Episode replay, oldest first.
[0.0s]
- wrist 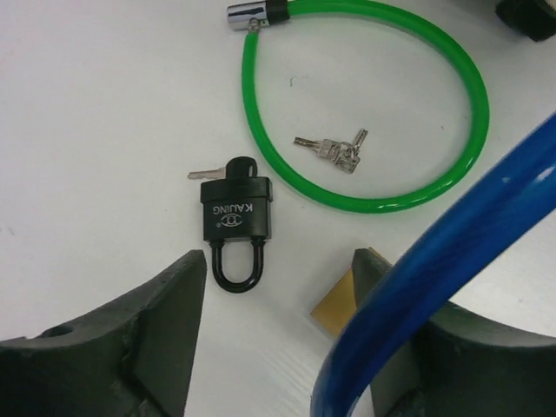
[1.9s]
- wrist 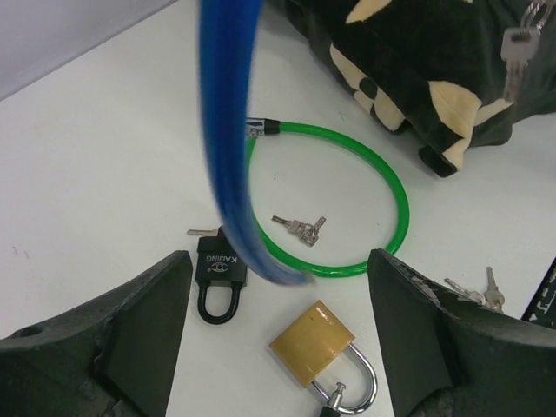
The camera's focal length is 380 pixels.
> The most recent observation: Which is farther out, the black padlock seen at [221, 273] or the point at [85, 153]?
The point at [85, 153]
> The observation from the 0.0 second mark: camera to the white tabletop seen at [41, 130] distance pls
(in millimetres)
383 mm
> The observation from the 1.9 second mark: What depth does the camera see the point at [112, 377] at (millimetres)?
80 mm
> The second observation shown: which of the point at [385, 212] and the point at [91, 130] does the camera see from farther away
The point at [91, 130]
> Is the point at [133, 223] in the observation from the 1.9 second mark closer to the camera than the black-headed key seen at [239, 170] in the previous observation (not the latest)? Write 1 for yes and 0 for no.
0
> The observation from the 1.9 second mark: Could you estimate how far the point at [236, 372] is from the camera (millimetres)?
354 mm
